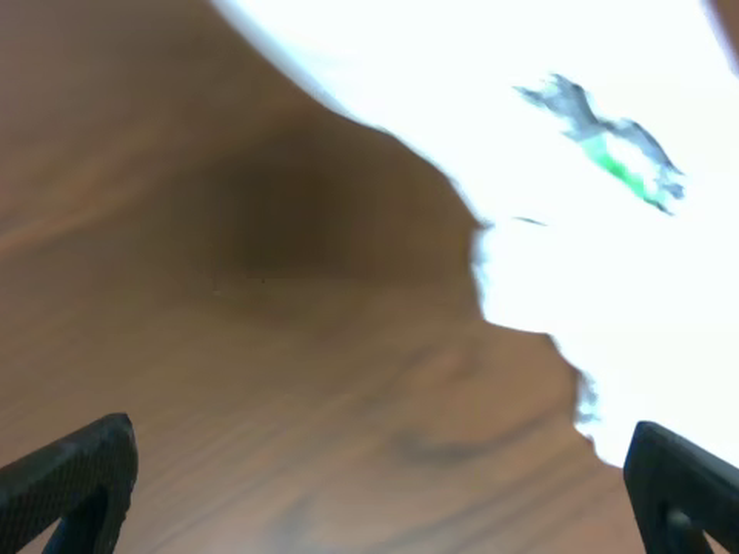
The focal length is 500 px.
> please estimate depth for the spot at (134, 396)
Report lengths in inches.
approximately 9.6 inches
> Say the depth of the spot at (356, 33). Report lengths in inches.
approximately 12.1 inches
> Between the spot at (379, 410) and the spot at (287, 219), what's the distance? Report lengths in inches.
approximately 4.5 inches
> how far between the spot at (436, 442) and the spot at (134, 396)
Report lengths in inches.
approximately 5.9 inches
